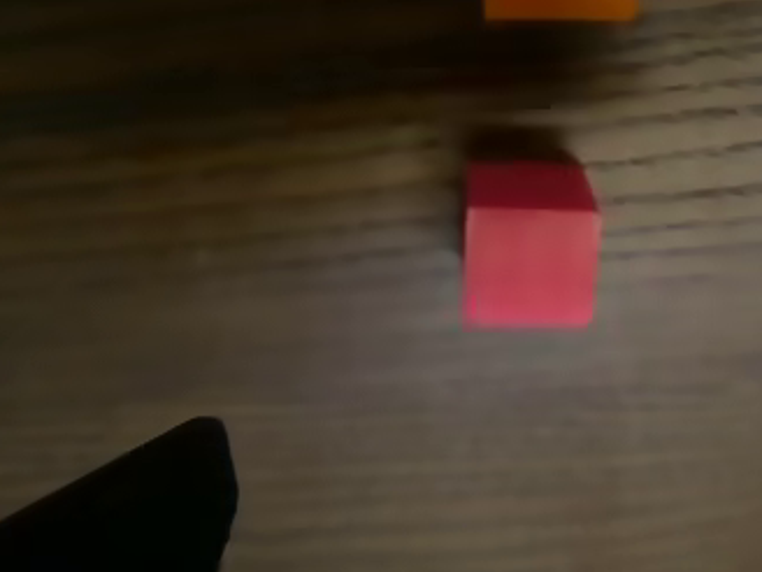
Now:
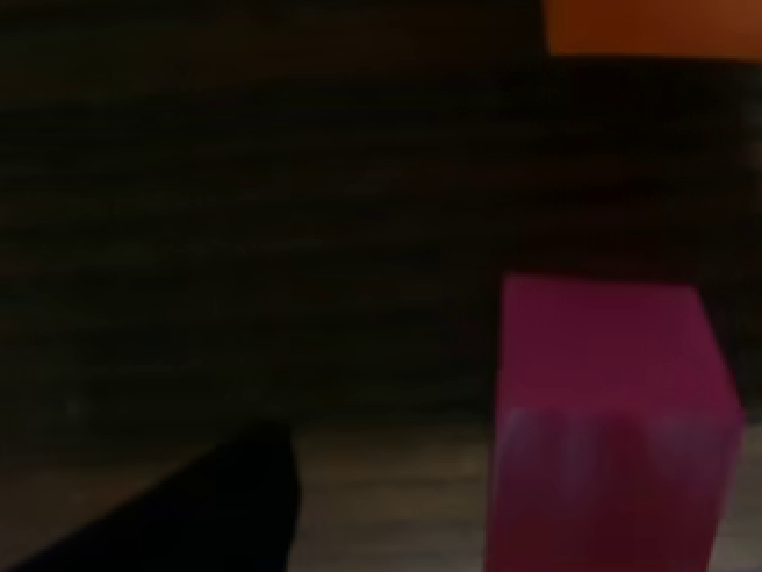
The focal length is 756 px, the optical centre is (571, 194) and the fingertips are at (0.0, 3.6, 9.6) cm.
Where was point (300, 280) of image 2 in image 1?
[345, 165]
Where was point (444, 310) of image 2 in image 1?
[431, 181]
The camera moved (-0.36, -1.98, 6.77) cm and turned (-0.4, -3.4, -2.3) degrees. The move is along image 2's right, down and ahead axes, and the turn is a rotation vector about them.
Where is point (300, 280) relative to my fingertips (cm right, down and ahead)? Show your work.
Same point in image 1: (345, 165)
Lens distortion: small
With the camera's turn undone = (345, 165) rotated by (0.4, 3.4, 2.3) degrees = (394, 152)
Parallax in y = 152 − 280 = -128 px
Pixels from centre = 152 − 194 = -42 px
Depth = (focal length × move down − pixels from centre × move ahead) ÷ parallax = (756 × (-1.98) − (-42) × 6.77) ÷ (-128) = (-1496.88 − (-284.34)) ÷ (-128) = -1212.54 ÷ (-128) = 9.5 cm
Right of the camera = (x − centre x) × depth ÷ focal length = (300 − 571) × 9.5 ÷ 756 = -3.4 cm
Down from the camera = (y − centre y) × depth ÷ focal length = (280 − 194) × 9.5 ÷ 756 = 1.1 cm
Offset = (right, down, depth) − fingertips = (-3.4, 1.1, 9.5) − (0.0, 3.6, 9.6) = (-3.4, -2.5, -0.1) cm
Between the fingers? no
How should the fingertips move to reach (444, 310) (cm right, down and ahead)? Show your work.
Same point in image 1: (431, 181)
Lens distortion: small
With the camera's turn undone = (431, 181) rotated by (0.4, 3.4, 2.3) degrees = (478, 171)
Parallax in y = 171 − 310 = -139 px
Pixels from centre = 171 − 194 = -23 px
Depth = (focal length × move down − pixels from centre × move ahead) ÷ parallax = (756 × (-1.98) − (-23) × 6.77) ÷ (-139) = (-1496.88 − (-155.71)) ÷ (-139) = -1341.17 ÷ (-139) = 9.6 cm
Right of the camera = (x − centre x) × depth ÷ focal length = (444 − 571) × 9.6 ÷ 756 = -1.6 cm
Down from the camera = (y − centre y) × depth ÷ focal length = (310 − 194) × 9.6 ÷ 756 = 1.5 cm
Offset = (right, down, depth) − fingertips = (-1.6, 1.5, 9.6) − (0.0, 3.6, 9.6) = (-1.6, -2.1, 0.0) cm
Between the fingers? no
